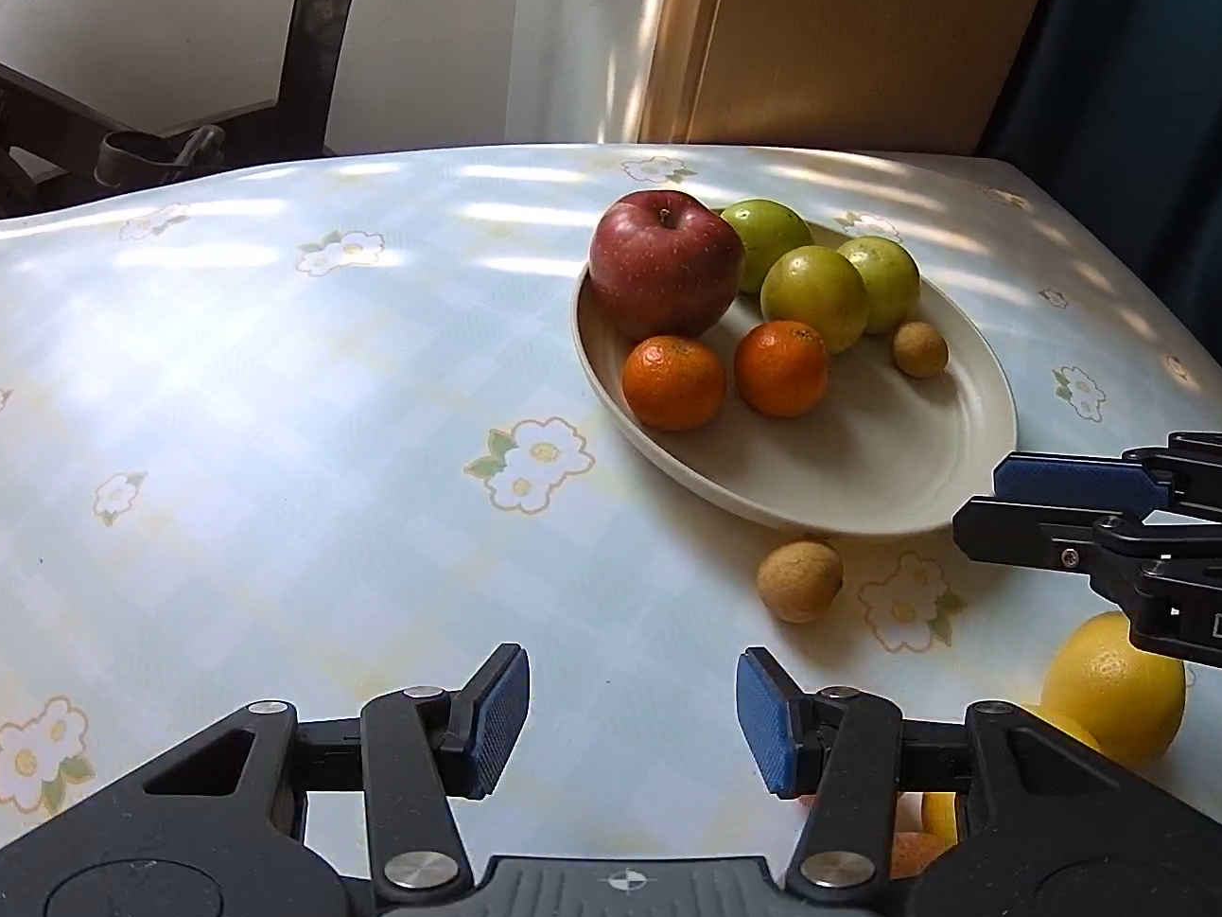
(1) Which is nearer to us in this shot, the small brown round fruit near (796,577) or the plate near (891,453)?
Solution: the small brown round fruit
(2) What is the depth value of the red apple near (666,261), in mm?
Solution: 249mm
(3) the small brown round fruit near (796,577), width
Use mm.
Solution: 28mm
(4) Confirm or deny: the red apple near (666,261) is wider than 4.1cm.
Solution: yes
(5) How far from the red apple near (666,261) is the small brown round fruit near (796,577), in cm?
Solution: 12cm
